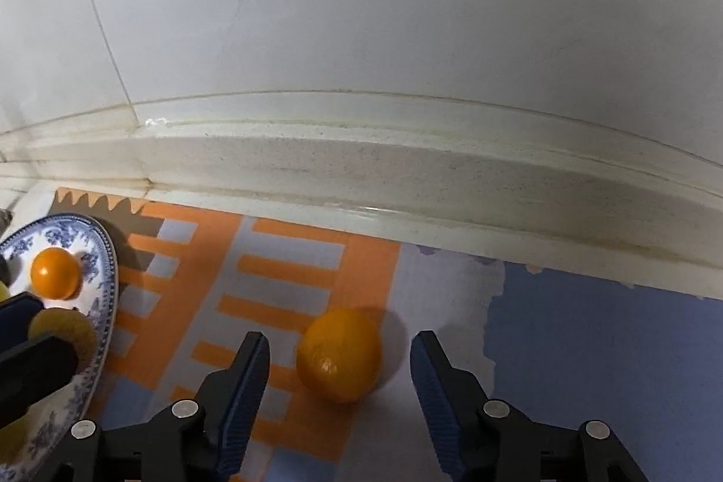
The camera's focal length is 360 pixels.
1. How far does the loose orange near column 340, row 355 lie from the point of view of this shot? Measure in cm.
I'd say 11.7 cm.
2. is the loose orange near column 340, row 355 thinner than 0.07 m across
yes
